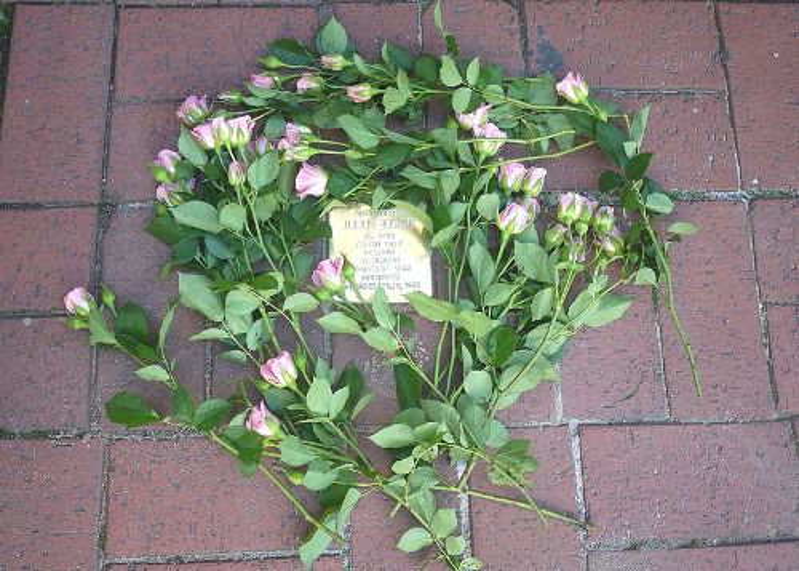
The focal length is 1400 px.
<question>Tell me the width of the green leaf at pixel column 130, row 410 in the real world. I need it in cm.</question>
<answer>3.0 cm</answer>
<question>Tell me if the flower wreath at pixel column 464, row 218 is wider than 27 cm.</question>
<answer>yes</answer>
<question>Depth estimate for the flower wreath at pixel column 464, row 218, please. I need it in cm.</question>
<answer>131.2 cm</answer>
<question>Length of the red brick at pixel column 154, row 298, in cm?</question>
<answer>19.8 cm</answer>
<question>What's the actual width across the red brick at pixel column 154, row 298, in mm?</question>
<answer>101 mm</answer>
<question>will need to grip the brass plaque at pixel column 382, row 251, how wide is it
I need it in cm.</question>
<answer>9.8 cm</answer>
